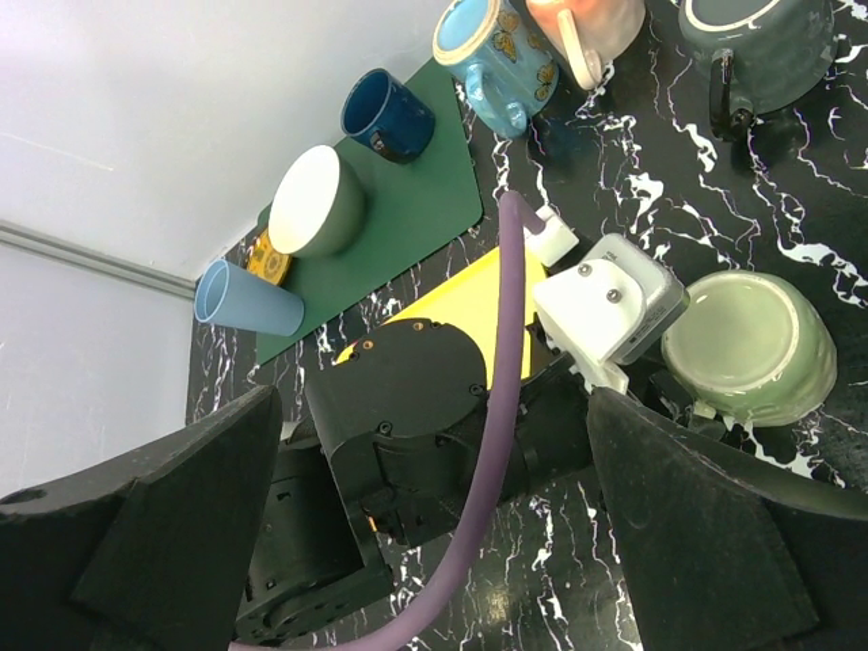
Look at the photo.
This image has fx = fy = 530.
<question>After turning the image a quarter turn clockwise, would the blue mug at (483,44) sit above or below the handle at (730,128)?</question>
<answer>Above</answer>
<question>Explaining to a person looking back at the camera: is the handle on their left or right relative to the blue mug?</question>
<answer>Left</answer>
